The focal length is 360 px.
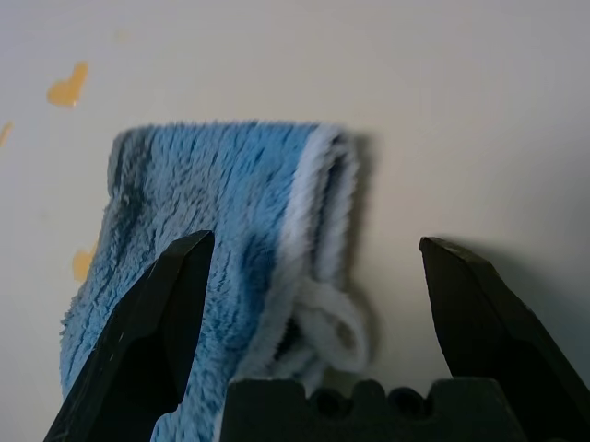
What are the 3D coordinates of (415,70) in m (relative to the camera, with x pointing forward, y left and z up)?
(0.171, -0.060, 0.071)

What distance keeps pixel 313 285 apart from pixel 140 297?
79mm

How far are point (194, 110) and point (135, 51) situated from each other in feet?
0.28

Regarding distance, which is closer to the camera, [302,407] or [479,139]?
[302,407]

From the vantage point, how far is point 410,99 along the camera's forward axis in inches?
6.63

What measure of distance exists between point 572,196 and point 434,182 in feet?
0.16

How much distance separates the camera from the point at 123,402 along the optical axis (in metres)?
0.07

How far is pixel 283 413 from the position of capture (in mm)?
61

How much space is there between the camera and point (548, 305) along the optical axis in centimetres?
13.0

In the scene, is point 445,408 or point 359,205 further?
point 359,205

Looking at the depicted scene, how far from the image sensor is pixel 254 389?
0.07 m

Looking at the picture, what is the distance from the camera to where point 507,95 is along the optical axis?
5.98 inches

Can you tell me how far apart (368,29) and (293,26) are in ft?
0.15

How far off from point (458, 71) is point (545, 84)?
35 millimetres

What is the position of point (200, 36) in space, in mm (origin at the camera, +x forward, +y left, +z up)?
(234, 58, 120)

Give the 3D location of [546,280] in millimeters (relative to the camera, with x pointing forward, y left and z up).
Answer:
(132, -95, -22)

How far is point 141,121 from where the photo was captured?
0.24m

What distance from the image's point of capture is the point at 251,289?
0.15 m

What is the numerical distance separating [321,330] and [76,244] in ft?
0.59

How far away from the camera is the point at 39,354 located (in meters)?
0.23

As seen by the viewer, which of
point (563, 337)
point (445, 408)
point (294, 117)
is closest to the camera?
point (445, 408)

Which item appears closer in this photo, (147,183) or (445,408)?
(445,408)

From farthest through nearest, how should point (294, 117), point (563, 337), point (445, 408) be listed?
point (294, 117), point (563, 337), point (445, 408)
